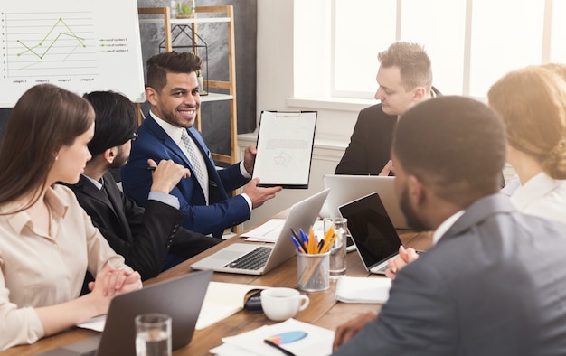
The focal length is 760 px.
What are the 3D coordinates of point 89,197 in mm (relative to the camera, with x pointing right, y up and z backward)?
(-609, -61, -2402)

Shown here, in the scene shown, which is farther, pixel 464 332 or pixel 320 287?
pixel 320 287

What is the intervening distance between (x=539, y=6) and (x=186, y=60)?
6.64 feet

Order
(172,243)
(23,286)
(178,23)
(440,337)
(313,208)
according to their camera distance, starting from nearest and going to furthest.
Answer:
1. (440,337)
2. (23,286)
3. (313,208)
4. (172,243)
5. (178,23)

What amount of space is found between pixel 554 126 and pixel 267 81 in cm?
318

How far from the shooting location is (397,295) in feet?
3.78

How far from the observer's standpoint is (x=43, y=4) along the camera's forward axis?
11.9 feet

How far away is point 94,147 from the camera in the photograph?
2.41 metres

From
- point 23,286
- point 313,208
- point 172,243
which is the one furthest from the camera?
point 172,243

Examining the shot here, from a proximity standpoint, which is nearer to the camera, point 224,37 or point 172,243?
point 172,243

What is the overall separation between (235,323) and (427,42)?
3.14m

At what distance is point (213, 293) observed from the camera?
198 centimetres

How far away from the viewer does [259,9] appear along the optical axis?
4949 millimetres

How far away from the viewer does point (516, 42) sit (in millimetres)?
4219

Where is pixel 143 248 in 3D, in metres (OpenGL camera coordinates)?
(-0.42, -0.21, -2.29)

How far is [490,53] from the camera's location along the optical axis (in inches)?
169

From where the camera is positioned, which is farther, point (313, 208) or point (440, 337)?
point (313, 208)

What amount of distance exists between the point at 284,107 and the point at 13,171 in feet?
10.4

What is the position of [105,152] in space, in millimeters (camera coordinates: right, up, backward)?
(-567, 82, -2432)

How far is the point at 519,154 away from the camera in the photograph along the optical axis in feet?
6.72

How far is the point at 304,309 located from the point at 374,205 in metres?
0.64

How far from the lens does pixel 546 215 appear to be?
197 cm

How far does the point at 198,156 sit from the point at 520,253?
7.54ft
